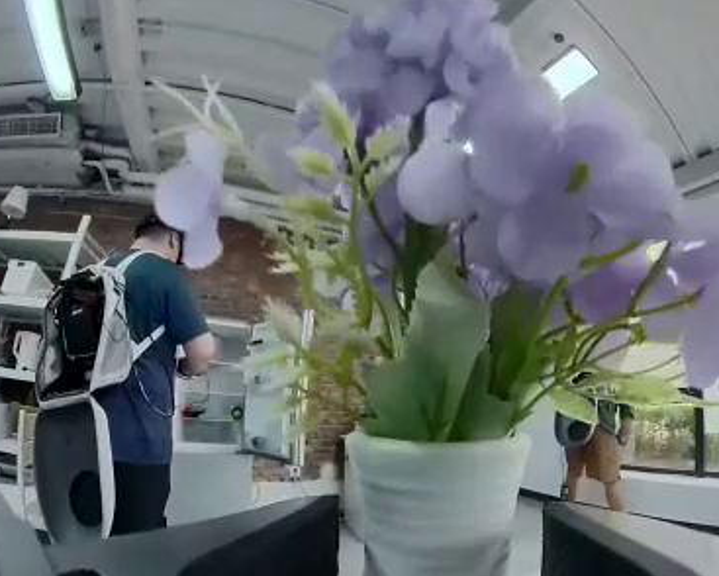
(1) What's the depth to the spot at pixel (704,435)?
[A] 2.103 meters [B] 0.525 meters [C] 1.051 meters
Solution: C
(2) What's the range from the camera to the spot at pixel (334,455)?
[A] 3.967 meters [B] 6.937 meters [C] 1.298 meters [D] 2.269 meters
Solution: D
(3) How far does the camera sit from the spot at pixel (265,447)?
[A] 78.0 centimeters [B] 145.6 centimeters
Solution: B
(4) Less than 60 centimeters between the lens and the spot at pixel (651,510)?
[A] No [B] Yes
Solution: A
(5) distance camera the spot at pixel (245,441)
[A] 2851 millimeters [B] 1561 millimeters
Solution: B
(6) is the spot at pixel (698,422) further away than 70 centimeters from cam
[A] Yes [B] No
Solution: A
